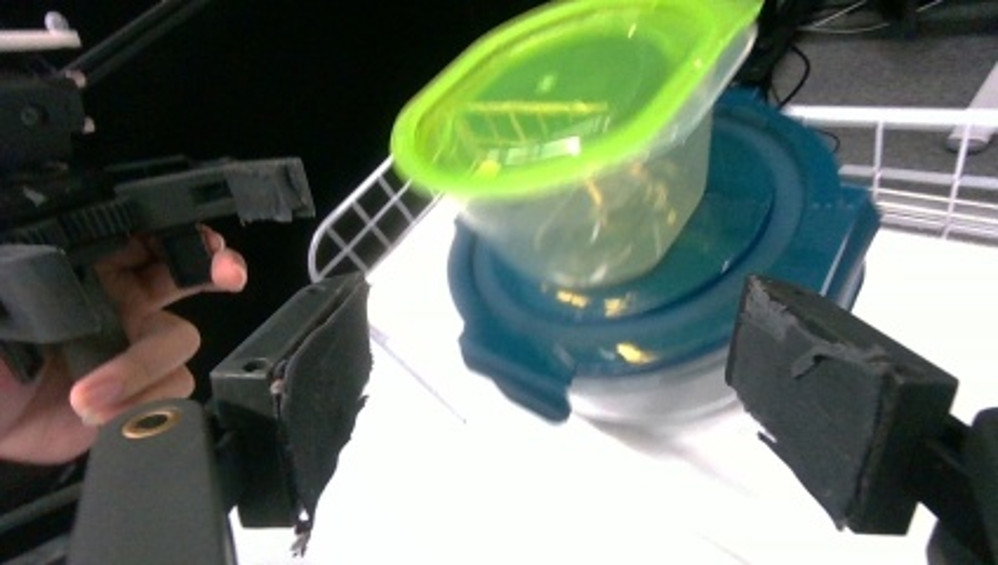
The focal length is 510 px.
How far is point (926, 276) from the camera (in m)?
0.39
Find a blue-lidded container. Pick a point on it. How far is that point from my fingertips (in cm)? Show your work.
Where the fingertips would meet: pixel (538, 312), depth ≈ 11.2 cm
Blue-lidded container: pixel (608, 351), depth ≈ 16.0 cm
Forward = object depth − fingertip depth = 16.0 − 11.2 = 4.8 cm
Right of the fingertips ≈ 2.6 cm
Down from the fingertips ≈ 1.5 cm
Distance = √(forward² + right² + down²) = √(4.8² + 2.6² + 1.5²) = 5.7 cm
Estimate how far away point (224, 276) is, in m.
0.22
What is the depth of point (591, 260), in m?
0.17
